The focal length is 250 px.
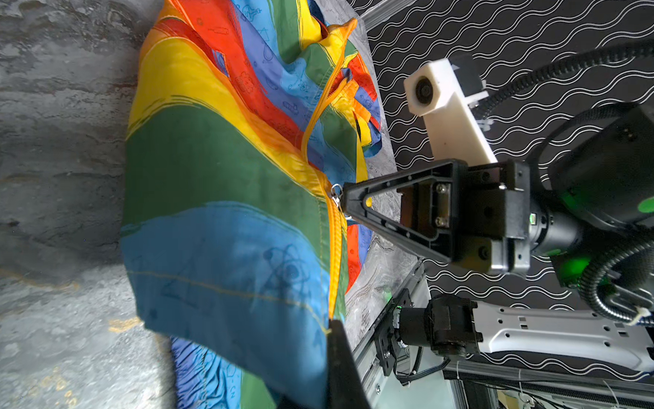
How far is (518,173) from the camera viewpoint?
147mm

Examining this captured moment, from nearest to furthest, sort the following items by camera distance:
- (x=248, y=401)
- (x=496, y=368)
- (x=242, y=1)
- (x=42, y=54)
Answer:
(x=42, y=54)
(x=248, y=401)
(x=242, y=1)
(x=496, y=368)

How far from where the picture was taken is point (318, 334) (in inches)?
2.76

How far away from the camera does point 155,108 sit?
114 mm

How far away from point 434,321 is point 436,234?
0.354 metres

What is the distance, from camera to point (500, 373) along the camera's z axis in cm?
66.7

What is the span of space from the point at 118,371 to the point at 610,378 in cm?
89.1

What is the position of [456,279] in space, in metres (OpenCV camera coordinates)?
(0.371, 0.198, 0.724)

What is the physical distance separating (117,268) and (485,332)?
482mm

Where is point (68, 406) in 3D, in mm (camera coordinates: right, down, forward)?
(-144, 105, 146)

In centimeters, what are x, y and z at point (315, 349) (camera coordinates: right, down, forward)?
(-0.3, 3.5, 6.7)

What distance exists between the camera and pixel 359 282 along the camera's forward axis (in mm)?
436

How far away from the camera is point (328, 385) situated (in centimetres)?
6.7

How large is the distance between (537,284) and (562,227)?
0.566 m

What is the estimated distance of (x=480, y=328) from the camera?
0.412 meters

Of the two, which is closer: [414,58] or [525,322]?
[525,322]

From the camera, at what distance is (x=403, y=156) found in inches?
29.88

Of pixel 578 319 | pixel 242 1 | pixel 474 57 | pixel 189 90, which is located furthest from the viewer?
pixel 474 57

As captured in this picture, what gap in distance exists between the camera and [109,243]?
16.9cm

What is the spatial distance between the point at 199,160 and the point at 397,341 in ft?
1.626

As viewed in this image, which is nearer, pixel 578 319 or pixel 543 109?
pixel 578 319

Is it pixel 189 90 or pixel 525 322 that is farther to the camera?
pixel 525 322

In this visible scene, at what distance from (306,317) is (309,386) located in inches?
0.57
